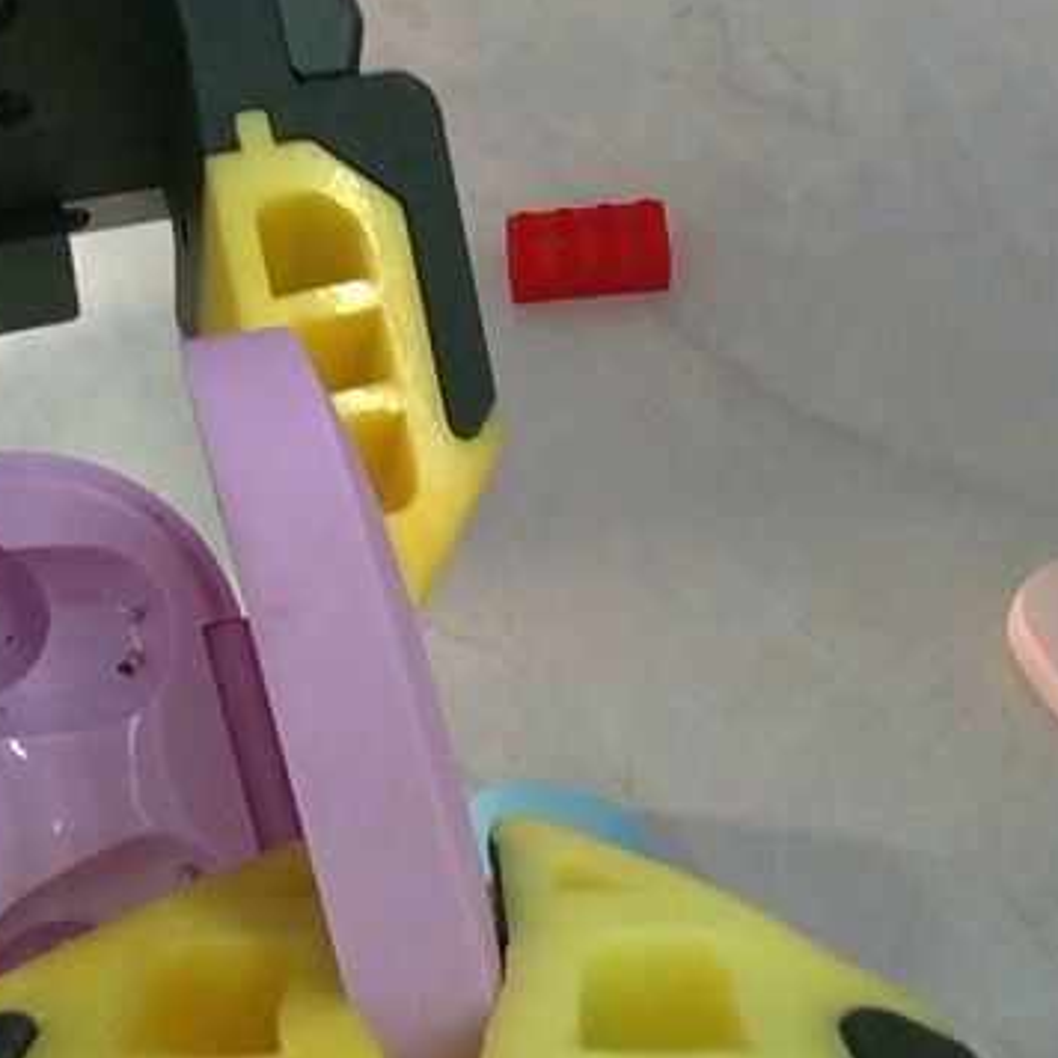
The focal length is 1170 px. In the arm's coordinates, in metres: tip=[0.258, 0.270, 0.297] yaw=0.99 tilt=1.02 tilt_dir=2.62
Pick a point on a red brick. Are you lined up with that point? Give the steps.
Red brick: at (586, 254)
Spot straight below the gripper: (435, 890)
Gap right in the picture ≈ 0.037 m
Gap up in the picture ≈ 0.288 m
Picture right, in the arm's axes = (cos(yaw), sin(yaw)) = (cos(0.99), sin(0.99)) = (0.549, 0.836)
Picture up, in the arm's axes = (-sin(yaw), cos(yaw)) = (-0.836, 0.549)
Move = gap right × picture right + gap up × picture up = 0.037 × (0.549, 0.836) + 0.288 × (-0.836, 0.549) = (-0.220, 0.189) m
New position = tip + move = (0.258, 0.270) + (-0.220, 0.189) = (0.038, 0.459) m
Length of the move = √((-0.220)² + 0.189²) = 0.290 m
Lined up (within 0.02 m)? 0.290 ≥ 0.02, so no
